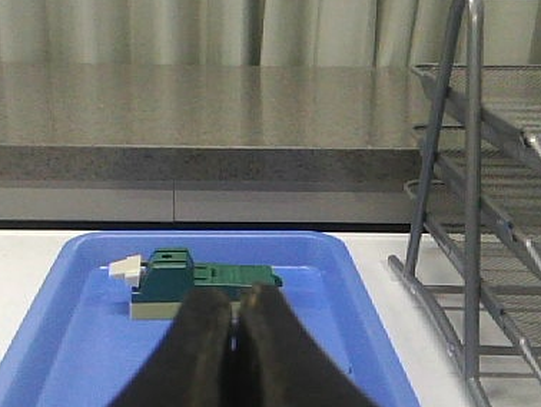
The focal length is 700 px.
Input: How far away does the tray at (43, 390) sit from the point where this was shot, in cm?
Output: 47.4
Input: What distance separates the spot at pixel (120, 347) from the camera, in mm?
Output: 533
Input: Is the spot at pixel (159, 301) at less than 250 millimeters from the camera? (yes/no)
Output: No
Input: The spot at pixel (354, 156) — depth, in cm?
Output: 74.9
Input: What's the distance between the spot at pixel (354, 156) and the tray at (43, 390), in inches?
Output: 16.0
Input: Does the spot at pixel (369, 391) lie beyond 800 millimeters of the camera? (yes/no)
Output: No
